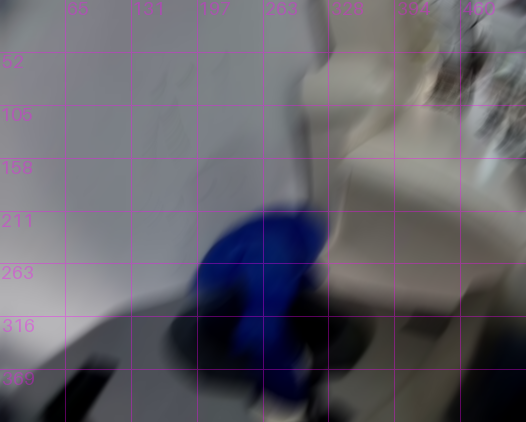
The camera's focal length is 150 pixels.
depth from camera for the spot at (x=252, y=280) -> 8.1 centimetres.
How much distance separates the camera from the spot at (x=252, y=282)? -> 8.1 centimetres.
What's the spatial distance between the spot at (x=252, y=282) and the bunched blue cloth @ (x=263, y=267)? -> 1.1 centimetres.
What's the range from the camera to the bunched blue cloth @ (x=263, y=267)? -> 8.2 centimetres.
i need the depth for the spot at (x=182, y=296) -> 6.6 centimetres.
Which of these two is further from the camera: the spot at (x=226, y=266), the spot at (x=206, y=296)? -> The spot at (x=226, y=266).
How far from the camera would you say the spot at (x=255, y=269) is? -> 8.2 centimetres.
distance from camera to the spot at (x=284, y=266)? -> 8.5 centimetres.
